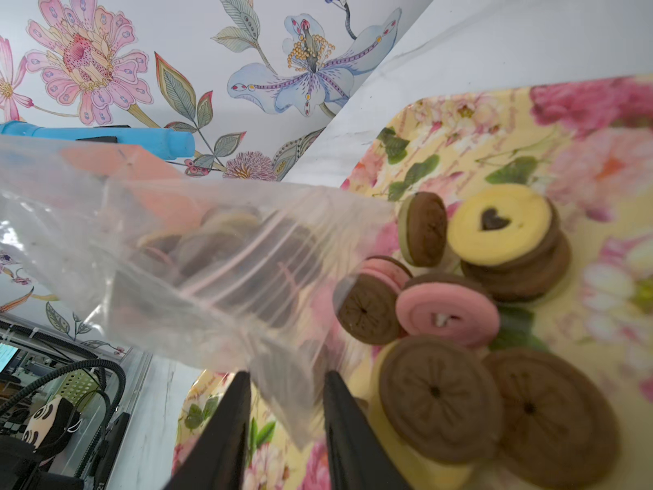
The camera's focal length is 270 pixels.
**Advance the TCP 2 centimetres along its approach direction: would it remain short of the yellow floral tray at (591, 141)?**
yes

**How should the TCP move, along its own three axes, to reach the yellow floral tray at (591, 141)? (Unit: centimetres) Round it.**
right by 11 centimetres, up by 7 centimetres, forward by 4 centimetres

